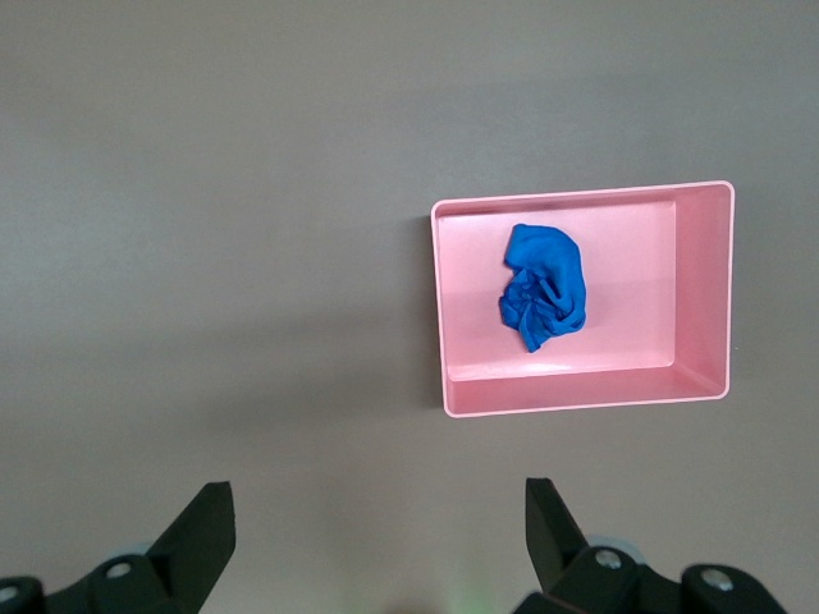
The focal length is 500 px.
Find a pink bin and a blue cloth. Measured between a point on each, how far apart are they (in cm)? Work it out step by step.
Pink bin: at (653, 344), depth ≈ 63.8 cm
Blue cloth: at (544, 297), depth ≈ 59.8 cm
Offset across the image ≈ 16.4 cm
Depth offset = 63.8 − 59.8 = 4.0 cm
Total distance = √(offset across the image² + depth offset²) = √(16.4² + 4.0²) = 16.9 cm
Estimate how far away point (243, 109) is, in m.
0.594
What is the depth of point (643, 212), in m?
0.609
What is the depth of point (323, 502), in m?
0.681
